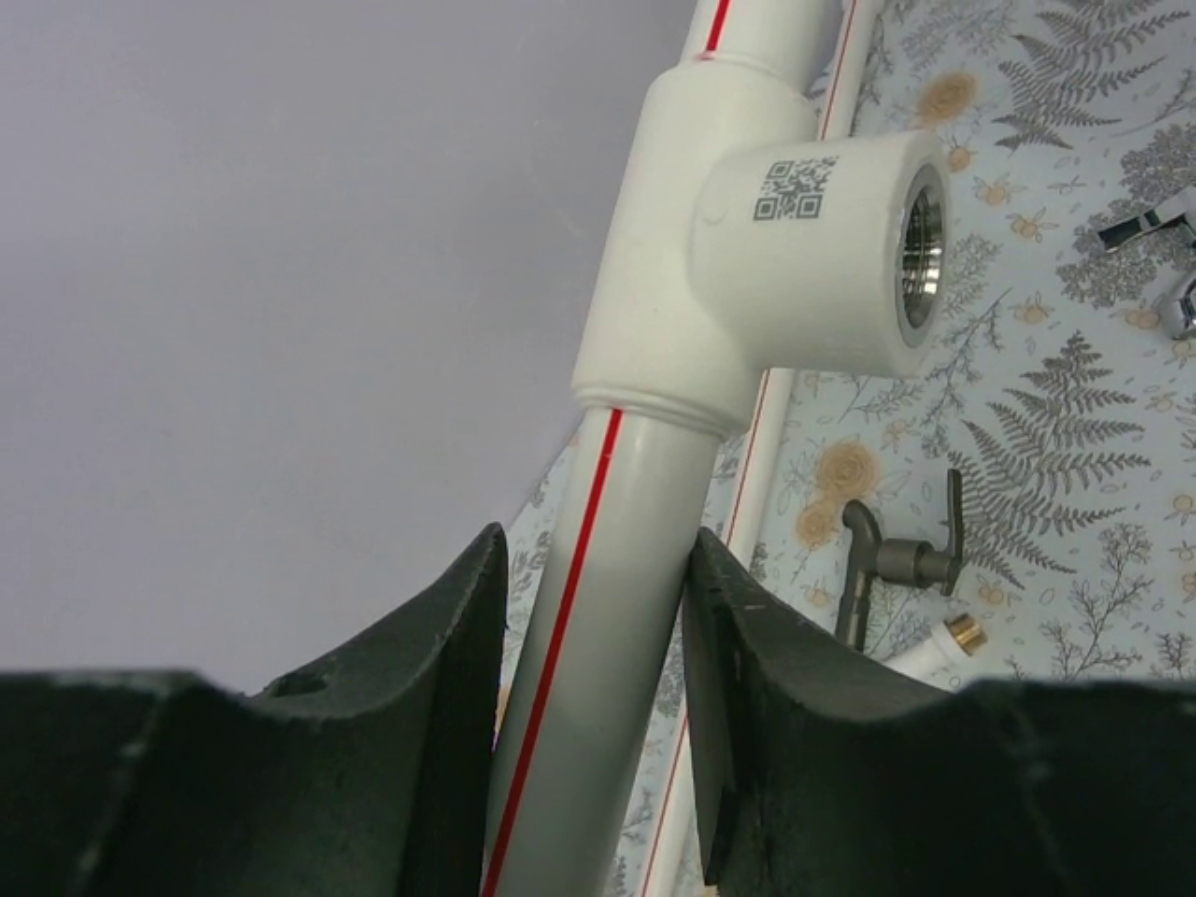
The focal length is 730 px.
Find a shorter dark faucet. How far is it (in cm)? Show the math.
Pixel: (903, 561)
Edges: (849, 559), (963, 559)
Apparent span = 963 - 849 = 114 px
Physical span ≈ 6.8 cm
Distance from the camera = focal length * physical span / apparent span = 730 * 6.8 / 114 = 43.5 cm
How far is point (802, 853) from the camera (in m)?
0.06
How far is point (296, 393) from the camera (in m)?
0.52
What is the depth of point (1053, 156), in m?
0.47
